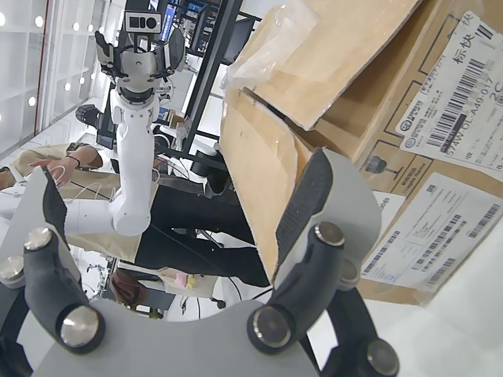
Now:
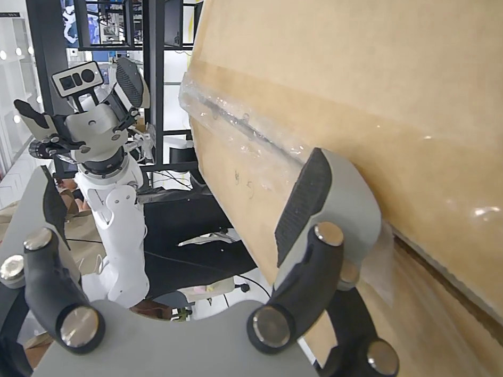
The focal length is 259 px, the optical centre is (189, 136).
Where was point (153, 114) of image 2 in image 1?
[193, 112]
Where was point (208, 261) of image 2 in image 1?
[198, 251]
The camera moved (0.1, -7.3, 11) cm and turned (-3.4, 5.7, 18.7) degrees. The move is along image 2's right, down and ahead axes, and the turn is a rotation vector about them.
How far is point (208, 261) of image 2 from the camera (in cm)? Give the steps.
Same point in image 1: (198, 251)
Lens distortion: small
Corrected for the turn = (198, 251) rotated by (3.4, -5.7, -18.7) degrees = (206, 228)
Disparity in y = 228 - 261 = -33 px
Pixels from centre = 228 - 136 = 92 px
Depth = (focal length · move down - pixels from centre · move ahead) / disparity = (259 · (-7.3) - 92 · 11) / (-33) = (-1890.7 - 1012) / (-33) = -2902.7 / (-33) = 88.0 cm
